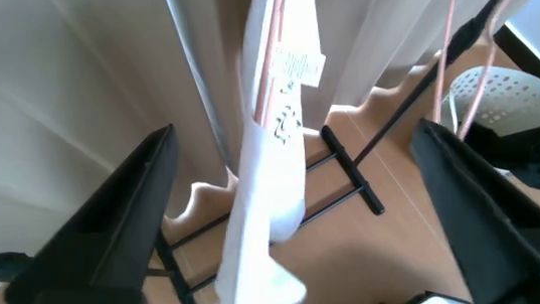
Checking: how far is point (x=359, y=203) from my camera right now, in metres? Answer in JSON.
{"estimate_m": 1.26}
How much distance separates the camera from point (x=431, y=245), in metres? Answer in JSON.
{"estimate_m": 1.21}
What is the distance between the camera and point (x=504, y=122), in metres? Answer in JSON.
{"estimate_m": 1.25}
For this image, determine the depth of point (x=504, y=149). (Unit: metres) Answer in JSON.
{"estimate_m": 1.08}
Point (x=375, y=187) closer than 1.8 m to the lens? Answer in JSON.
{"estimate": true}
